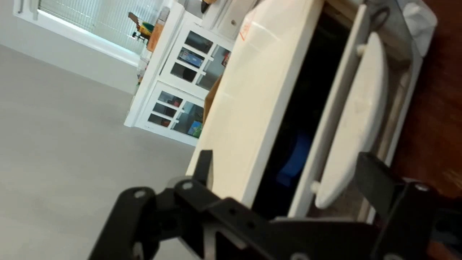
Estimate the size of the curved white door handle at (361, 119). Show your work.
True size ≈ 12.1 cm
Endpoints: (334, 201), (384, 51)
Size in pixels = √((384 − 334)² + (201 − 51)²) = 158 px
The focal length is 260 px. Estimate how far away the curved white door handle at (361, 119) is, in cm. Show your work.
Distance from the camera = focal length × true size ÷ size in pixels = 260 × 12.1 ÷ 158 = 19.9 cm
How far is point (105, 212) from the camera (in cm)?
169.5
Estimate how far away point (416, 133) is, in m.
0.34
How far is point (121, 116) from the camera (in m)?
2.35
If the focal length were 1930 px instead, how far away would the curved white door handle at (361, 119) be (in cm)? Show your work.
Distance from the camera = focal length × true size ÷ size in pixels = 1930 × 12.1 ÷ 158 = 147.8 cm
